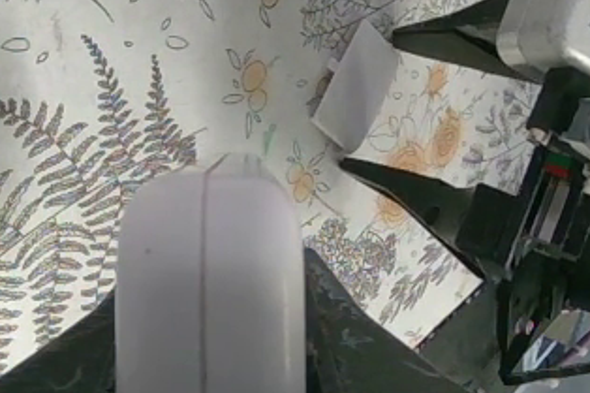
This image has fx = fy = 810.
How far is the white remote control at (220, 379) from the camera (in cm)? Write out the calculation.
Real size ≈ 1.6 cm
Opposite edges: (115, 381), (305, 379)
Size in the image = √((305 − 115)² + (381 − 379)²) = 190 px
Distance = focal length × real size / size in the image = 810 × 1.6 / 190 = 6.8 cm
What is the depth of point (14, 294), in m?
0.24
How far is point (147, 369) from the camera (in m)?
0.07
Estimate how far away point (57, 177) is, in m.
0.24
